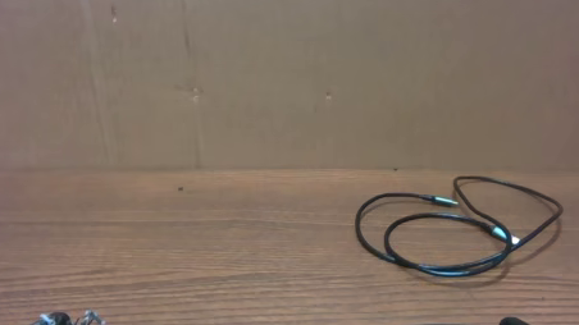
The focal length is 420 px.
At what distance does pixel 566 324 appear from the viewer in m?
0.328

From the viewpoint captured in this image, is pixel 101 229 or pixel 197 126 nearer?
pixel 101 229

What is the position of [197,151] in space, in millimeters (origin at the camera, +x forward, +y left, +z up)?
(642, 140, 16)

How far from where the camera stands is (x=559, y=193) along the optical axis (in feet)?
1.772

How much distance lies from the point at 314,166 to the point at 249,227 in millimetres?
189

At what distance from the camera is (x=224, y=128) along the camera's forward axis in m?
0.625

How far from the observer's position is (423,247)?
0.436m

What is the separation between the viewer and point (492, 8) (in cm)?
54.2

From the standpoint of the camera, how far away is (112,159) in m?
0.655

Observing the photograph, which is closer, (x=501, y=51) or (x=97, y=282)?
(x=97, y=282)

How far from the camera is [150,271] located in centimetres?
40.9

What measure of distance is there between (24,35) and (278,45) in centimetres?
35.8

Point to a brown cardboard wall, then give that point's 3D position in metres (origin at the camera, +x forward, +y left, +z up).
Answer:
(297, 63), at (0.584, -0.012, 0.136)

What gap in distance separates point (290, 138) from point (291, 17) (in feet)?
0.555

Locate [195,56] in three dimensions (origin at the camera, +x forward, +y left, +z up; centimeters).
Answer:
(59.1, 13.2, 14.7)

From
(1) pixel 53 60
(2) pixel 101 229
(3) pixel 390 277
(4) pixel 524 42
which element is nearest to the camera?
(3) pixel 390 277

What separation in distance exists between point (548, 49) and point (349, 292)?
43.6 centimetres

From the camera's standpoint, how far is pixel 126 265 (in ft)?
1.382
